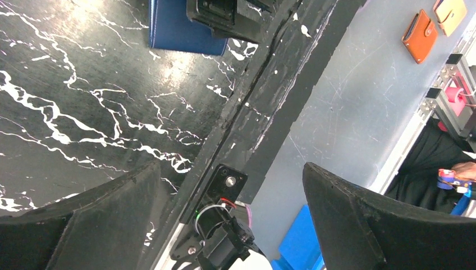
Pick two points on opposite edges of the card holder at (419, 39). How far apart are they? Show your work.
Physical span ≈ 8.6 cm
Opposite edges: (410, 53), (430, 20)
Apparent span = √((430 − 410)² + (53 − 20)²) = 39 px
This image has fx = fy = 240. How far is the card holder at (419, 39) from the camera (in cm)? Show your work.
Depth = focal length × physical span ÷ apparent span = 240 × 8.6 ÷ 39 = 52.9 cm
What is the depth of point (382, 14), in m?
0.504
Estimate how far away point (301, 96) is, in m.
0.469
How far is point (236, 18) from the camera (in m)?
0.245
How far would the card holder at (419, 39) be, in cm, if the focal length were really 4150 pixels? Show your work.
Depth = focal length × physical span ÷ apparent span = 4150 × 8.6 ÷ 39 = 915.1 cm
